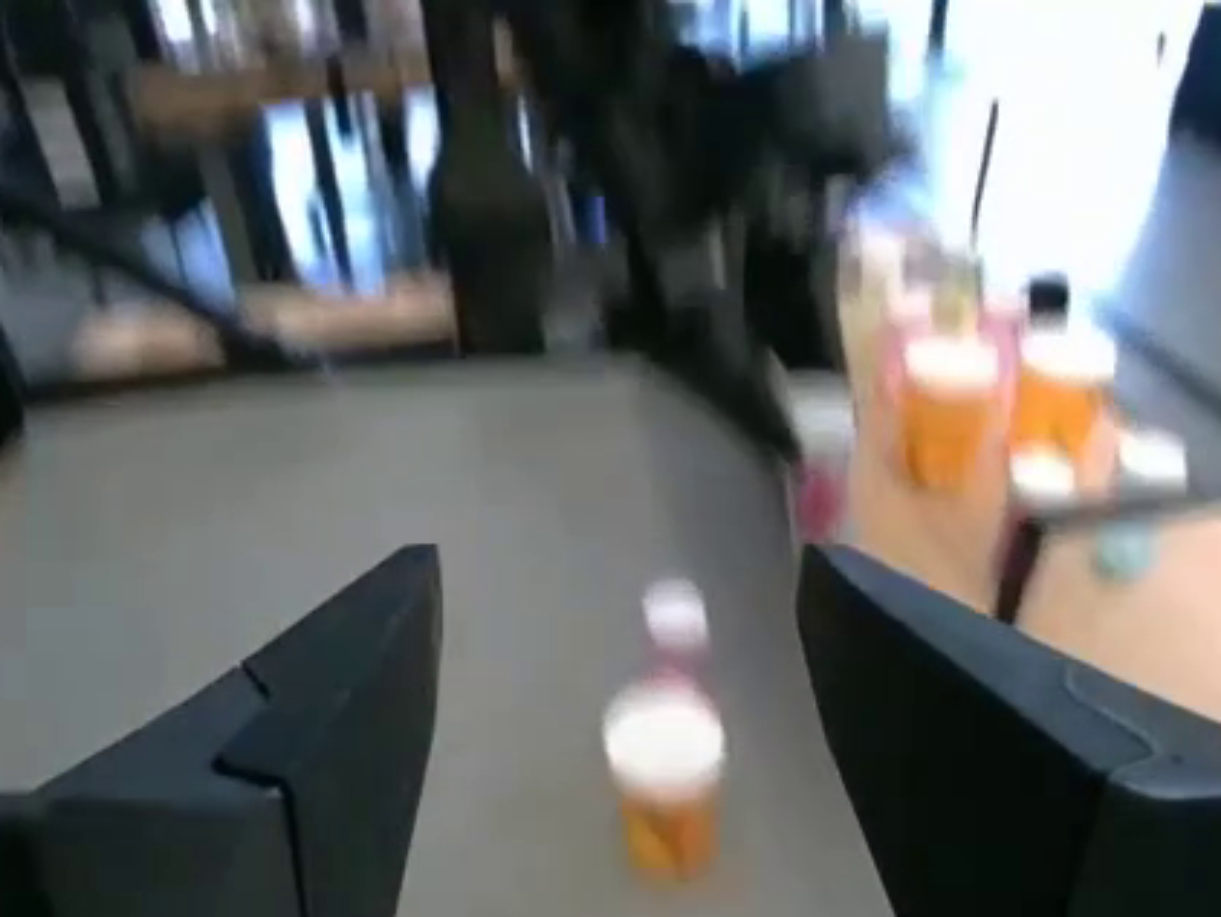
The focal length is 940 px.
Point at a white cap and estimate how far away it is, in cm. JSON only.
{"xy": [664, 733], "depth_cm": 35.6}
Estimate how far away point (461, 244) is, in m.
0.631
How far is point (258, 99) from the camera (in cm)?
163.9
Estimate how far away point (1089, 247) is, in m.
2.661
